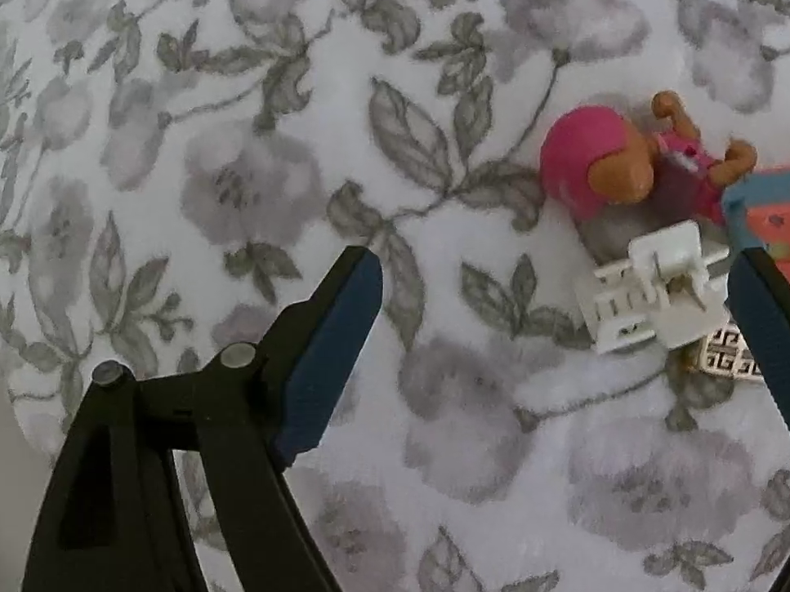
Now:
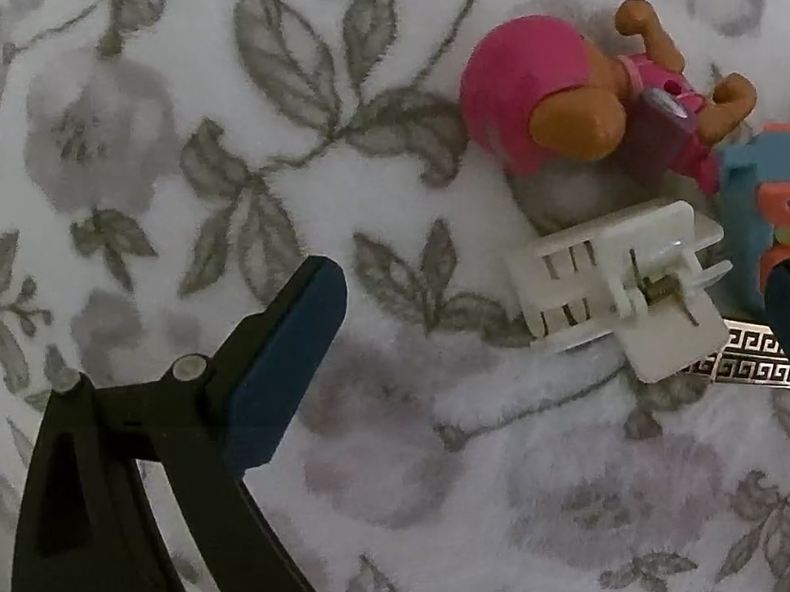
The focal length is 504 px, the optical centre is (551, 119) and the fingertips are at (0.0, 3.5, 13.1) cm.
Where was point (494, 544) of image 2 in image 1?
[553, 520]
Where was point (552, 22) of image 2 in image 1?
[602, 108]
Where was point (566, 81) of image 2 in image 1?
[610, 147]
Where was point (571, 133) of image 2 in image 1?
[614, 182]
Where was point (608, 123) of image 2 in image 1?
[640, 174]
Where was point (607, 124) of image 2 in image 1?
[639, 175]
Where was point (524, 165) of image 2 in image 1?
[585, 211]
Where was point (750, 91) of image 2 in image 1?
[751, 151]
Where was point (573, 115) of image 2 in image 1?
[615, 170]
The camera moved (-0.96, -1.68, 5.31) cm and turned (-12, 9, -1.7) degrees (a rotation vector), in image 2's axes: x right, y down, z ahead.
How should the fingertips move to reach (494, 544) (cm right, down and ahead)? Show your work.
In image 1: (553, 520)
Lens distortion: too large to triangulate
Depth by eye ~ 11.2 cm
Right of the camera ~ -1.7 cm
Down from the camera ~ 13.0 cm
From the fingertips = (right, down, depth) - fingertips = (-1.7, 13.0, 11.2) - (0.0, 3.5, 13.1) = (-1.7, 9.5, -1.9) cm
Between the fingers? no
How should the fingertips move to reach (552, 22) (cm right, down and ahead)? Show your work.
In image 1: (602, 108)
Lens distortion: small
Corrected for the turn = (602, 108) rotated by (12, -9, 1.7) degrees = (525, 1)
Shift in x = 525 - 552 = -27 px
Pixels from centre = 525 - 551 = -26 px
Depth = (focal length * move right - pixels from centre * move ahead) / shift = (504 * (-0.96) - (-26) * 5.31) / (-27) = (-483.84 - (-138.06)) / (-27) = -345.78 / (-27) = 12.8 cm
Right of the camera = (x - centre x) * depth / focal length = (552 - 551) * 12.8 / 504 = 0.0 cm
Down from the camera = (y - centre y) * depth / focal length = (22 - 119) * 12.8 / 504 = -2.5 cm
From the fingertips = (right, down, depth) - fingertips = (0.0, -2.5, 12.8) - (0.0, 3.5, 13.1) = (0.0, -6.0, -0.3) cm
Between the fingers? no
